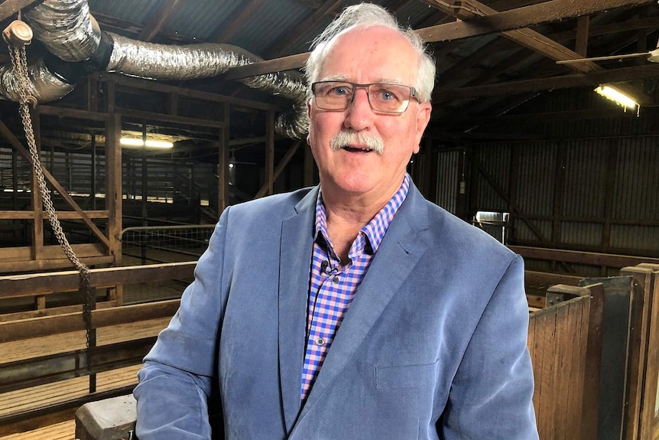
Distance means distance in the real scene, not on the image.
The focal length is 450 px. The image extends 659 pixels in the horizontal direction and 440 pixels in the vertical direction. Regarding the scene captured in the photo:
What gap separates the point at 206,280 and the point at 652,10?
8.98m

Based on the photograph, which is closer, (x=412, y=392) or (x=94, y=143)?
(x=412, y=392)

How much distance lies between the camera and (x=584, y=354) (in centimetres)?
233

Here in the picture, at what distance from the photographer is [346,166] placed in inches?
41.9

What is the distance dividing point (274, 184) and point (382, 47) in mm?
10831

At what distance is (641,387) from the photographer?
8.73 feet

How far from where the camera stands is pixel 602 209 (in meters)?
9.73

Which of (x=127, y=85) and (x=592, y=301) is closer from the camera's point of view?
(x=592, y=301)

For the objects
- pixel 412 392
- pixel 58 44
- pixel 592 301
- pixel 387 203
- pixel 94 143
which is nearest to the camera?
pixel 412 392

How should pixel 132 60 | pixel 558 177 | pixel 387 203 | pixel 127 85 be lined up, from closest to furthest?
pixel 387 203
pixel 132 60
pixel 127 85
pixel 558 177

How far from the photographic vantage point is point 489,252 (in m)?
1.02

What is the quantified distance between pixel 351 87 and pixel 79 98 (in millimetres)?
5927

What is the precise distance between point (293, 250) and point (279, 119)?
20.7ft

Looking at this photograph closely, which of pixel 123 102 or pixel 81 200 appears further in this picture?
pixel 81 200

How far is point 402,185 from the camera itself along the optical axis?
1.17 m

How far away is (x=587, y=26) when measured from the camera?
543 centimetres

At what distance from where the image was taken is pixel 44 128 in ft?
26.2

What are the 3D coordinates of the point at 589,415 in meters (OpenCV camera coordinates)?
(1.45, 1.09, 2.50)

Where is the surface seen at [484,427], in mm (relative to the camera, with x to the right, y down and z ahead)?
(326, 436, 940)

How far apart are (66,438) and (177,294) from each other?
4.02 metres

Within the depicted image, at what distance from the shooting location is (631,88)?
19.7ft

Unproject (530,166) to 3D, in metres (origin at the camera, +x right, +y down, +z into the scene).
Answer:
(4.80, -1.28, 10.65)

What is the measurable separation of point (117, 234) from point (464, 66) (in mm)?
6141
